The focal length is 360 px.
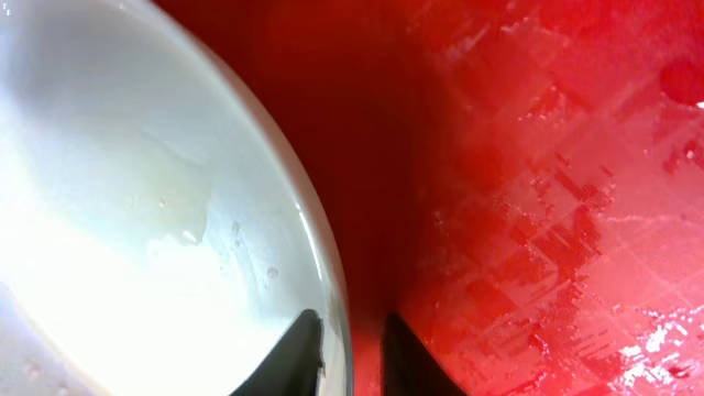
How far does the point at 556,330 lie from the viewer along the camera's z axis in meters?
0.084

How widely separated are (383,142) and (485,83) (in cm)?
2.5

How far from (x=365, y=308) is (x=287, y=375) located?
4.1 centimetres

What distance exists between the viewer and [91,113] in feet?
0.329

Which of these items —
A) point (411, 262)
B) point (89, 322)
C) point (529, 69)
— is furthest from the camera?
point (89, 322)

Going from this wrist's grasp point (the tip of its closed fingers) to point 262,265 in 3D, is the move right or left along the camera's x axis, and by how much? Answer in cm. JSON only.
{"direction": "left", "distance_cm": 2.4}

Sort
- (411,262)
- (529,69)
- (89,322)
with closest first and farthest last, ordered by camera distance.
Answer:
(529,69)
(411,262)
(89,322)

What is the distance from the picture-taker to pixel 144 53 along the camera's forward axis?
9.0 cm

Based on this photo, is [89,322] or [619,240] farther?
[89,322]

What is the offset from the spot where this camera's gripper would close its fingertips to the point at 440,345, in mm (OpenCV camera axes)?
(25, 5, 1)

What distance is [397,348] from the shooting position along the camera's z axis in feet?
0.234

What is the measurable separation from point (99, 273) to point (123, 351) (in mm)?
32

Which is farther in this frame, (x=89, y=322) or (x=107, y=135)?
(x=89, y=322)

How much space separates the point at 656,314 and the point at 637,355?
0.012 m

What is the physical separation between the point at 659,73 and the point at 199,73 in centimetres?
9.5

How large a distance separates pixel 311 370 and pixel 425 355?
2.8 cm

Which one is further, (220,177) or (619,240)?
(220,177)

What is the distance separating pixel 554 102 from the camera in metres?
0.069

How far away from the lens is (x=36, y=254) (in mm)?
129

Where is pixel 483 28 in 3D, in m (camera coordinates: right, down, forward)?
(0.026, -0.033, 0.069)

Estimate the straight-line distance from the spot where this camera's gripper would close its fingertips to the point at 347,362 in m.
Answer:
0.014

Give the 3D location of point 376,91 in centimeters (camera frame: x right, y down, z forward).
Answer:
(0.6, -2.3, 7.9)

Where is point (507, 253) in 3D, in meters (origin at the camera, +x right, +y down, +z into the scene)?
(0.036, 0.013, 0.081)

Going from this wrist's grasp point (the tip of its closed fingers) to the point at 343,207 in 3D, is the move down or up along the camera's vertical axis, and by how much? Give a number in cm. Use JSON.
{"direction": "up", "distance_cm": 3.2}

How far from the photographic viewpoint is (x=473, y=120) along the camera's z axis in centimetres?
7.5

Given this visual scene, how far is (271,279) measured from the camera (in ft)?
0.324

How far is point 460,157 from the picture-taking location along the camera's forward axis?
0.256 feet
